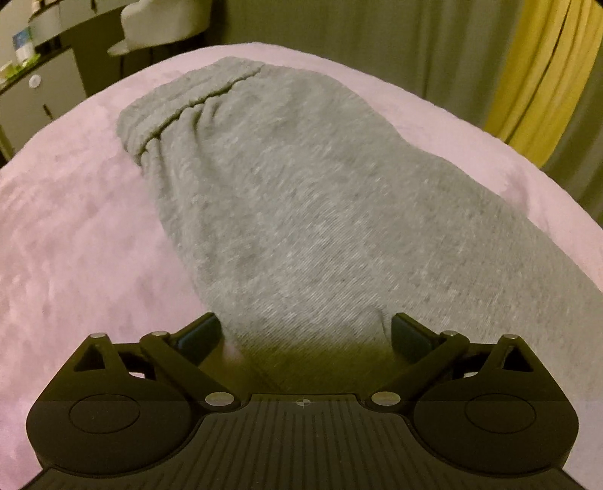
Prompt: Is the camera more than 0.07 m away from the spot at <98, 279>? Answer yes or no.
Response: yes

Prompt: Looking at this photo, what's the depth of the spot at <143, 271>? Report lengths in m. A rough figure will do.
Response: 0.16 m

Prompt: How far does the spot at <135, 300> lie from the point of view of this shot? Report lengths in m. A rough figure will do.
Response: 0.15 m

